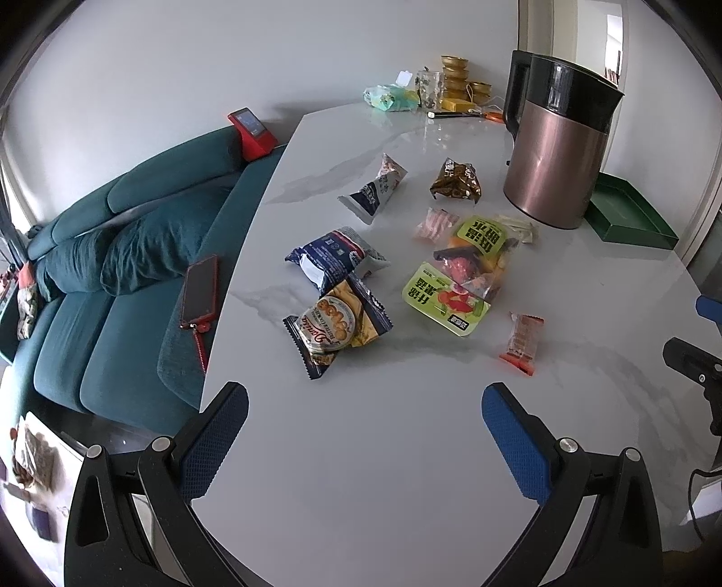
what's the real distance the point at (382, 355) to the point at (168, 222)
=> It comes to 958 mm.
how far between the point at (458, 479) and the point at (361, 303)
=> 157 mm or so.
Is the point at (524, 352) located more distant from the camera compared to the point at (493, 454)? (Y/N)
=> Y
